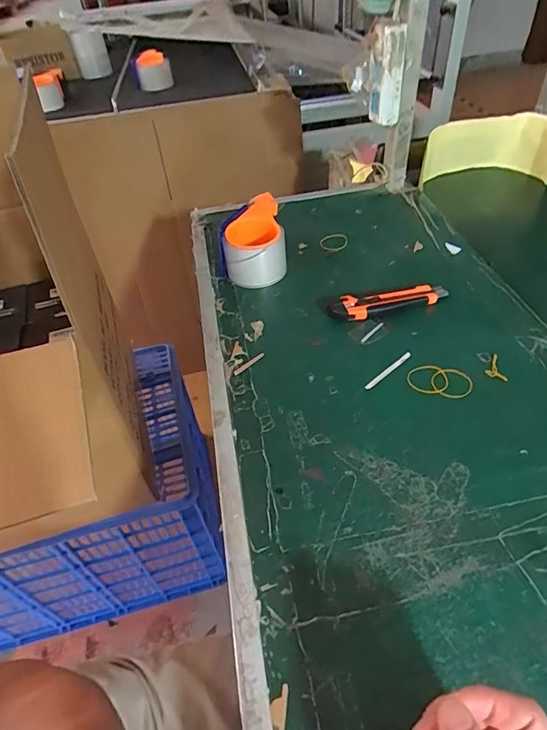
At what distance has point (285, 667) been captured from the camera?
1.058 ft

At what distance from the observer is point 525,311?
574mm

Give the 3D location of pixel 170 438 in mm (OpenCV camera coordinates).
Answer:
(-213, 151, 919)

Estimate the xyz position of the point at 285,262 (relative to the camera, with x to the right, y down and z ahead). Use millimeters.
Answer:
(17, -150, 653)

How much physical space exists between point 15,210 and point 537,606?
872mm

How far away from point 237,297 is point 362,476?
325 millimetres

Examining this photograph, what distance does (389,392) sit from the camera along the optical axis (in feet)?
1.637

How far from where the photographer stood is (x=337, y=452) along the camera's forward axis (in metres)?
0.446

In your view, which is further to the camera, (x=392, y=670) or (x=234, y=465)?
(x=234, y=465)

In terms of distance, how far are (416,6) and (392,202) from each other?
0.283 m

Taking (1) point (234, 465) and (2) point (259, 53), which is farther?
(2) point (259, 53)

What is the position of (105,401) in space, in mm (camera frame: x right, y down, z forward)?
(-240, 52, 634)

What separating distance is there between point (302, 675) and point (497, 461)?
0.849 ft

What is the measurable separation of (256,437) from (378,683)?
0.764 feet

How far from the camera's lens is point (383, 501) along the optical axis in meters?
0.405

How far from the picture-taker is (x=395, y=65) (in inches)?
27.89

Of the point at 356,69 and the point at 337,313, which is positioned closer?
the point at 337,313

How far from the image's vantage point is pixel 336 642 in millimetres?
332

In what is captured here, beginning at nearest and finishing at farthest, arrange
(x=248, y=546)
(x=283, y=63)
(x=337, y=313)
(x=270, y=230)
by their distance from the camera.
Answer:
(x=248, y=546)
(x=337, y=313)
(x=270, y=230)
(x=283, y=63)

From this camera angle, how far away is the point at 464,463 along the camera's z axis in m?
0.428

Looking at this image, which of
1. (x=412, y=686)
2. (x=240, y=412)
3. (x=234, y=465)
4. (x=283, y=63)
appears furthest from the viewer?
(x=283, y=63)

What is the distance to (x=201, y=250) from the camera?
747mm

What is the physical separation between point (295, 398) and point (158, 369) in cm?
64.7
